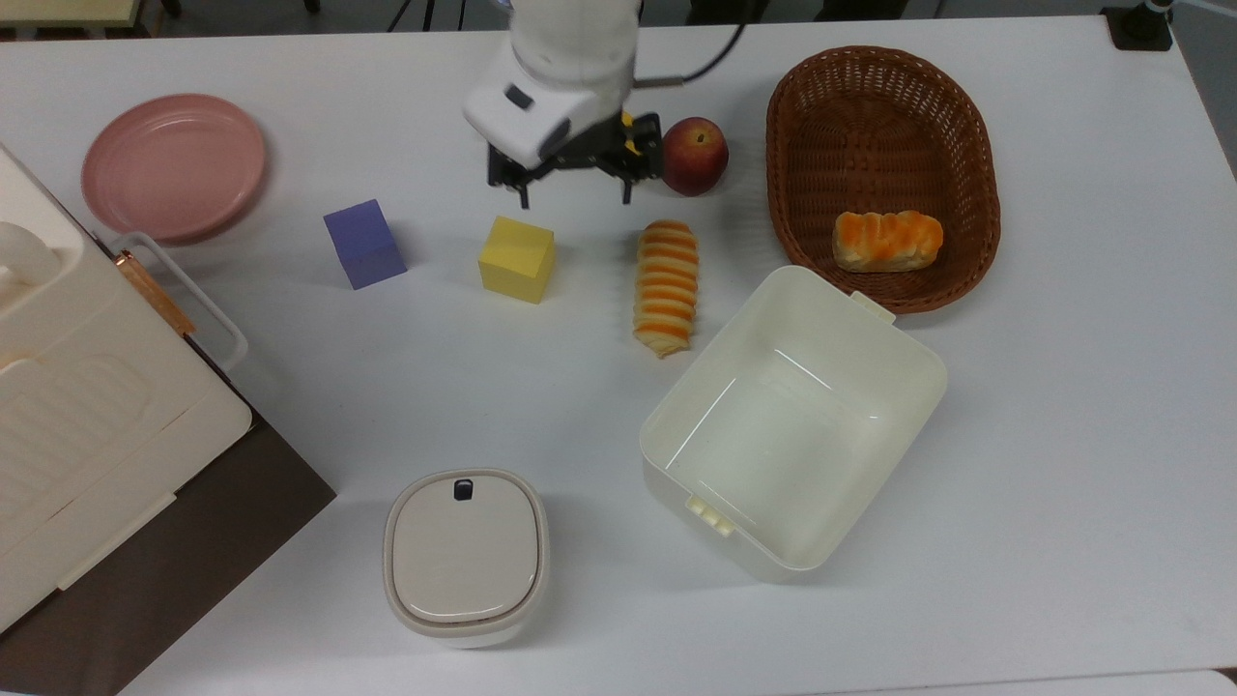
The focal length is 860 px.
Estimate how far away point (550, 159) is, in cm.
70.0
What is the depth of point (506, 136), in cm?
58.2
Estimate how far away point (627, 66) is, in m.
0.589
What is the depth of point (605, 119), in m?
0.638
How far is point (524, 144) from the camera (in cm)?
58.0
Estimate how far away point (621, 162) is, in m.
0.727
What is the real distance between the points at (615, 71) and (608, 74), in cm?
0.6
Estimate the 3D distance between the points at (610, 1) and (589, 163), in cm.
21.4
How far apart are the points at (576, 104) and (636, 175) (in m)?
0.166
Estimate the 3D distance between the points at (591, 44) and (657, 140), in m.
0.158
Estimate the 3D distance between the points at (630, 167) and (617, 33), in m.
0.189
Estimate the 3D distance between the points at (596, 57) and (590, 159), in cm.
14.7
